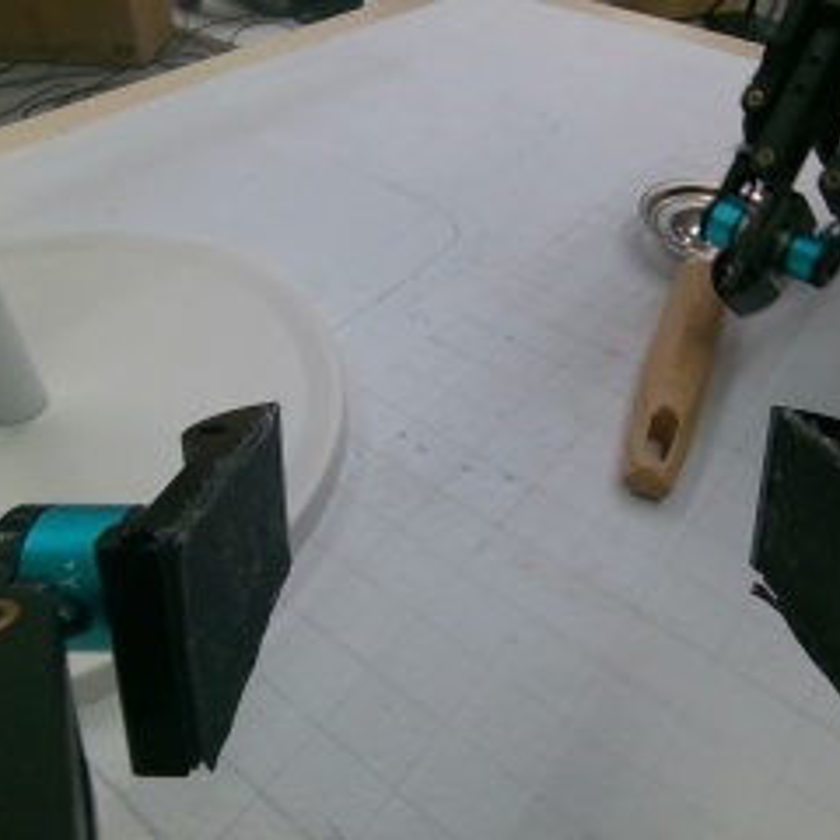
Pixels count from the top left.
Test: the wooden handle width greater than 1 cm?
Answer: yes
